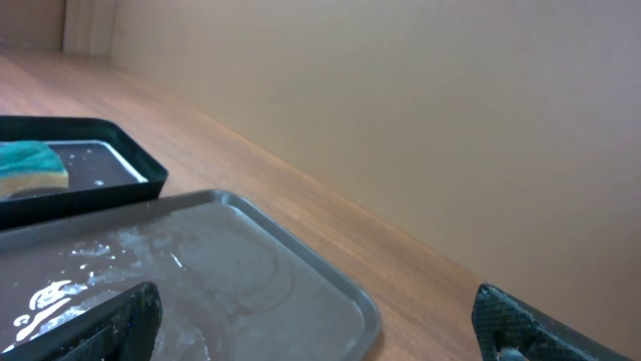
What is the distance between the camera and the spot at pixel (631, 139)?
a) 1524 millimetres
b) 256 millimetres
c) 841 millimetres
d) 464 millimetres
d
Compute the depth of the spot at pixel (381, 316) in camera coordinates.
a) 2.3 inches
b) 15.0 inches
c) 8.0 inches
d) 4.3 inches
b
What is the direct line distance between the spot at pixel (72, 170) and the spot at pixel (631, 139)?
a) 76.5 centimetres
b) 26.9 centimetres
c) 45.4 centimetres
a
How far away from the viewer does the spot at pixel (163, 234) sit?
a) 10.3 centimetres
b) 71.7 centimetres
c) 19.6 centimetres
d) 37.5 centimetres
d
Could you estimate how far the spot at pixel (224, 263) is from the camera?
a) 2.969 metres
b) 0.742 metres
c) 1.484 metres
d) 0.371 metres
d
